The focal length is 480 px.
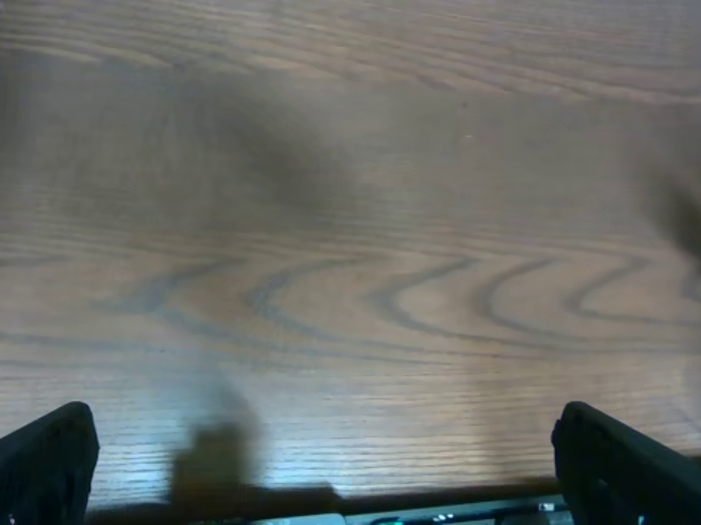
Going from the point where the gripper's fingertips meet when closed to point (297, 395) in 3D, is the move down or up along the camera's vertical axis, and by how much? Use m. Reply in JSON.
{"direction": "down", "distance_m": 0.077}

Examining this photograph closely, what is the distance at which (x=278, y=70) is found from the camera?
447mm

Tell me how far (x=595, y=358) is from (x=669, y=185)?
22.0cm

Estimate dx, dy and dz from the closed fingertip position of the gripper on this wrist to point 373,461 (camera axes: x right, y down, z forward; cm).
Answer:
(2.6, 13.3, 30.3)

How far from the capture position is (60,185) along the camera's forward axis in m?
0.376

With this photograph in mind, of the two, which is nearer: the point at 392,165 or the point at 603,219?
the point at 392,165

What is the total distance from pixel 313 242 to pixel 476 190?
0.572 feet

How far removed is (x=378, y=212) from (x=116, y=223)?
230mm

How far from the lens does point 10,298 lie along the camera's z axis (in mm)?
351

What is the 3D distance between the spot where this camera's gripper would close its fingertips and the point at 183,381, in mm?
311

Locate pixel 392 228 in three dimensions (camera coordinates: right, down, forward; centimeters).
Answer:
(3.8, -3.2, 44.5)

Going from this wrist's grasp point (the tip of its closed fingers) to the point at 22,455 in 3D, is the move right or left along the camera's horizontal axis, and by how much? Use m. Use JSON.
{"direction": "left", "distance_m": 0.047}

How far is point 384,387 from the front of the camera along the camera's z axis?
41.4cm

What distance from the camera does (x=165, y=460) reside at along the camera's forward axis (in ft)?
1.173

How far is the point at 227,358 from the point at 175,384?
0.146 ft

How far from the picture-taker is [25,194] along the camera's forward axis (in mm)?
367

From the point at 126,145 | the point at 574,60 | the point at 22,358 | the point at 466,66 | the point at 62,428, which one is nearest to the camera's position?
the point at 62,428

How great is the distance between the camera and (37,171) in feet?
1.225

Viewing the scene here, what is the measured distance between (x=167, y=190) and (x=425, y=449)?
315 millimetres

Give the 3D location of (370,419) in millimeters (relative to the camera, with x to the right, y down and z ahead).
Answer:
(16, 133, 405)

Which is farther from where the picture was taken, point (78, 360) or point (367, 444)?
point (367, 444)

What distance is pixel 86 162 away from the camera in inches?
15.16

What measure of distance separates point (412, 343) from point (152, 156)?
0.922 ft

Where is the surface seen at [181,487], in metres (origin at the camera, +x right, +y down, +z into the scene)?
(-0.130, 0.174, 0.357)

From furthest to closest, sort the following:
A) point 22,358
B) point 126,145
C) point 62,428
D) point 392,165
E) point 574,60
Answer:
1. point 574,60
2. point 392,165
3. point 126,145
4. point 22,358
5. point 62,428

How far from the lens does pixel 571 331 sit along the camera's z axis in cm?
47.1

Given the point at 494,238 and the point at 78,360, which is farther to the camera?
the point at 494,238
